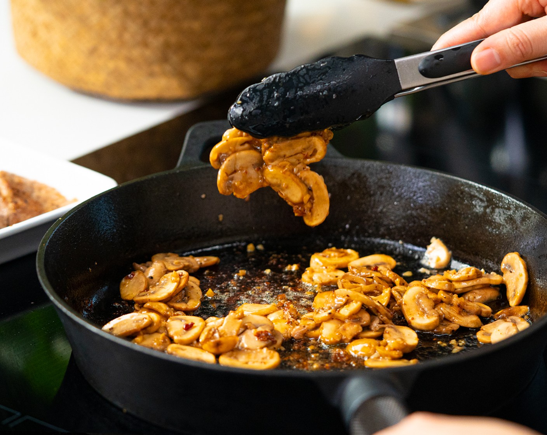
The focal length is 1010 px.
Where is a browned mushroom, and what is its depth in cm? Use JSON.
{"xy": [295, 149], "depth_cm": 58.0}
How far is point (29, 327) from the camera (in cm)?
57.7
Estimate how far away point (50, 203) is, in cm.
66.7
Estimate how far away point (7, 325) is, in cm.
57.9
